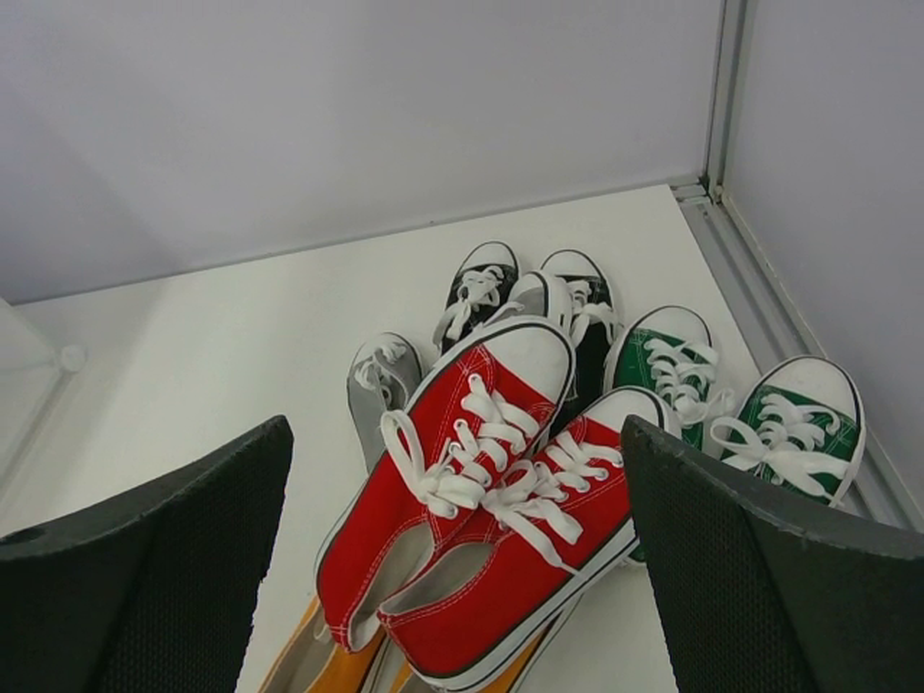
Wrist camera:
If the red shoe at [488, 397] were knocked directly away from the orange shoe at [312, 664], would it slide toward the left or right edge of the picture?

Right

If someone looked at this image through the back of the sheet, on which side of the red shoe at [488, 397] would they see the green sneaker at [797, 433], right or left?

Left

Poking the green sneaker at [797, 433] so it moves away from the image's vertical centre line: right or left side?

Left

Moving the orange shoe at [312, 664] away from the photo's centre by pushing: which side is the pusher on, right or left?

Right

